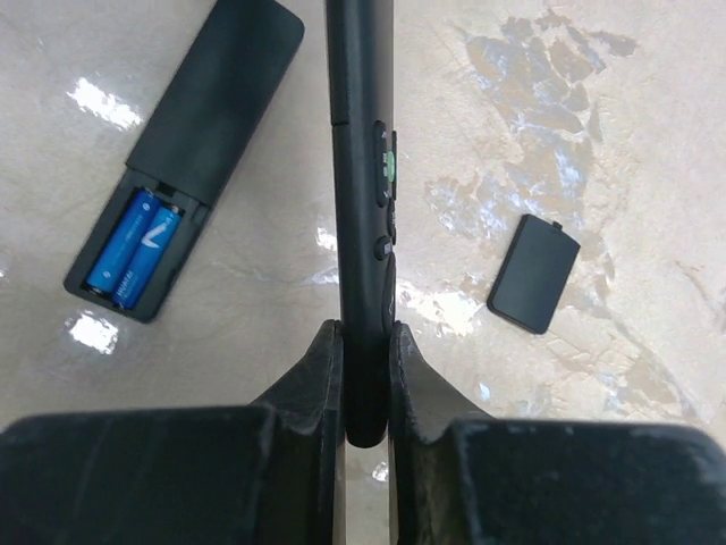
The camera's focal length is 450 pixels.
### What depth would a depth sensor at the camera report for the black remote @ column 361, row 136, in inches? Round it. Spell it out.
Four inches

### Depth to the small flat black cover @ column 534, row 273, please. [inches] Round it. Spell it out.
Nine inches

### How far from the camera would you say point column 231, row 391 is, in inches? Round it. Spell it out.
Eight inches

